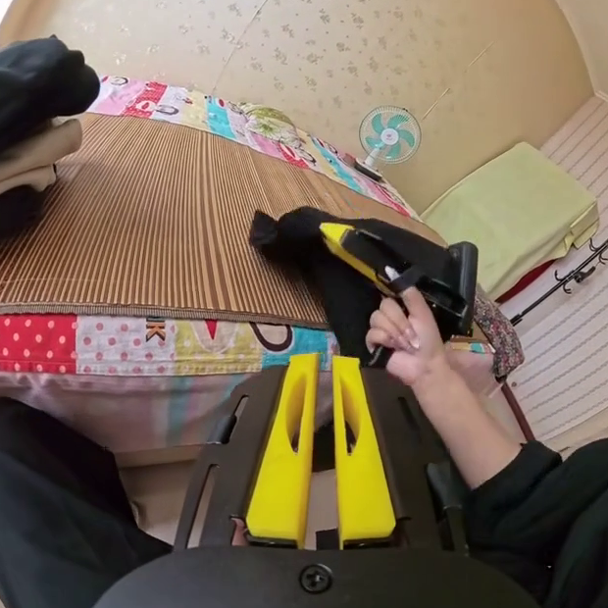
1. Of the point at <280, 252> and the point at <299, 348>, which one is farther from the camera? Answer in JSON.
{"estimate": "point at <280, 252>"}
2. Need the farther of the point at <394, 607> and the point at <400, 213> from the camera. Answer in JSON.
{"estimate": "point at <400, 213>"}
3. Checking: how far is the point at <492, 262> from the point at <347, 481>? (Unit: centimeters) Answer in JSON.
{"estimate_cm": 226.8}
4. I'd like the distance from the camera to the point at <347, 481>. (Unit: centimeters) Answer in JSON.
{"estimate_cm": 6.3}
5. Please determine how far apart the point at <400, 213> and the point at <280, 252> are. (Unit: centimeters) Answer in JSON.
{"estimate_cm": 105.8}
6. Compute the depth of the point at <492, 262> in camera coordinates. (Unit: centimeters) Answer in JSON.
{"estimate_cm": 180.5}
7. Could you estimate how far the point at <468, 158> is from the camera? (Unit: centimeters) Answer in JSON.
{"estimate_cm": 188.4}
